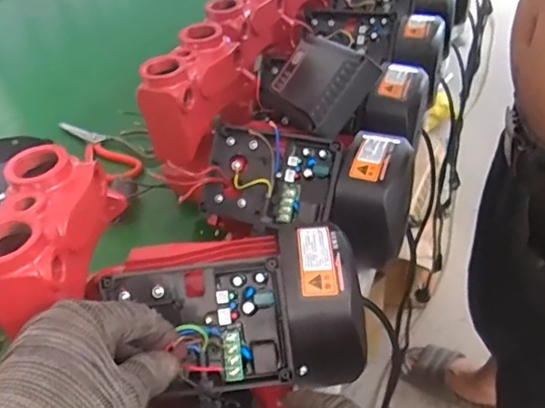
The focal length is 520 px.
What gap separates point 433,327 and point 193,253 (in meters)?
1.135

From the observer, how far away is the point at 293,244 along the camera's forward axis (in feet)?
1.302

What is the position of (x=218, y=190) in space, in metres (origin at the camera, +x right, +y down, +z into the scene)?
(-0.052, -0.013, 0.506)

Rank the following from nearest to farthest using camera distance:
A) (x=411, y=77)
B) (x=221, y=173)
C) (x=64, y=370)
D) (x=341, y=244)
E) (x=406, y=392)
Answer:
(x=64, y=370) < (x=341, y=244) < (x=221, y=173) < (x=411, y=77) < (x=406, y=392)

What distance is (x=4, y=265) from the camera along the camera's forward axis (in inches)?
11.69

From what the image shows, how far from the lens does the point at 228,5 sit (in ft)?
1.850

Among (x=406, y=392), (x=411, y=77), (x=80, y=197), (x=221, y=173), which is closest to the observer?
(x=80, y=197)

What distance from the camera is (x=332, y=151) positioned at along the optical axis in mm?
458

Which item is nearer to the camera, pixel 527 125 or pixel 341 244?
pixel 341 244

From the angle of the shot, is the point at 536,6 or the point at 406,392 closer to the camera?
the point at 536,6

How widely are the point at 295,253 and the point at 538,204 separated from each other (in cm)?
27.5

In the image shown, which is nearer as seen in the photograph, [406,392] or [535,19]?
[535,19]

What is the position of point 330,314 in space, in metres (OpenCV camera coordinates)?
(0.040, 0.077, 0.362)

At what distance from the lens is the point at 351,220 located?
48.0 centimetres

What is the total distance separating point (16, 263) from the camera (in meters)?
0.301

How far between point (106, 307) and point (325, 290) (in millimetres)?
149

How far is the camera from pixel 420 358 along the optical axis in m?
1.230

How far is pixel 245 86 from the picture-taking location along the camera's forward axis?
1.792 ft

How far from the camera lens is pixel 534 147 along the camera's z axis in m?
0.526

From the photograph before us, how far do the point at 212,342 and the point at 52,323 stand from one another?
0.119 metres

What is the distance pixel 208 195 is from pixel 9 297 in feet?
0.760

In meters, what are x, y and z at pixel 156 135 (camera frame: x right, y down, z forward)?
(-0.106, -0.063, 0.476)

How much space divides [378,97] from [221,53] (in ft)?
0.584
